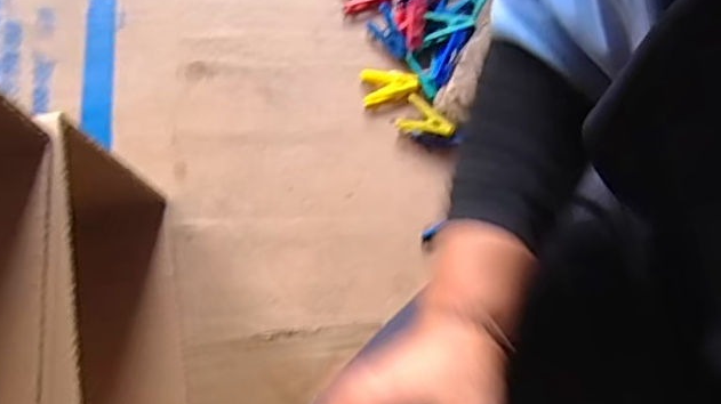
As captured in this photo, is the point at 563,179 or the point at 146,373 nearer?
the point at 563,179

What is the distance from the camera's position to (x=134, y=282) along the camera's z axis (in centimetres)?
61.0

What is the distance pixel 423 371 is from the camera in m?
0.28

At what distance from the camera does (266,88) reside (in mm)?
679

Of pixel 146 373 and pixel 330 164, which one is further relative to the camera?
pixel 330 164

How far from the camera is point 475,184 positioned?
342 millimetres

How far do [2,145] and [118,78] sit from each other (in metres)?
0.27

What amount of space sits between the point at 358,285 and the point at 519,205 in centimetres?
30.1

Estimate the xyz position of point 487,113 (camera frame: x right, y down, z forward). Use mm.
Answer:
(67, -46, 347)

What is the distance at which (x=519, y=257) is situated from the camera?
319 millimetres

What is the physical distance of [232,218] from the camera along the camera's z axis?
2.085 feet

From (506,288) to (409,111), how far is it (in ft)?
1.20

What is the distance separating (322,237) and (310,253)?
19mm

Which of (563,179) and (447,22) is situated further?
(447,22)

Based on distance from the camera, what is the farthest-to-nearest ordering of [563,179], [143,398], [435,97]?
[435,97], [143,398], [563,179]

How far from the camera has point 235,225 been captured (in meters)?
0.63

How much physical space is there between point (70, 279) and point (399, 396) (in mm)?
251

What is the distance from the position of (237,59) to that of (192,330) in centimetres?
27.1

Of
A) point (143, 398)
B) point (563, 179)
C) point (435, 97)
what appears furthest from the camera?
point (435, 97)

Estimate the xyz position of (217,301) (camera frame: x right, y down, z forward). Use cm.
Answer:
(-12.9, 9.2, 61.2)

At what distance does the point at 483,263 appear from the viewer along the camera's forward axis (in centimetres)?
31.6

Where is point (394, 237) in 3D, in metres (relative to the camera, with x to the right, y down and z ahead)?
(0.033, 0.034, 0.620)

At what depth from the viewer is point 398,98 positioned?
66.0 cm
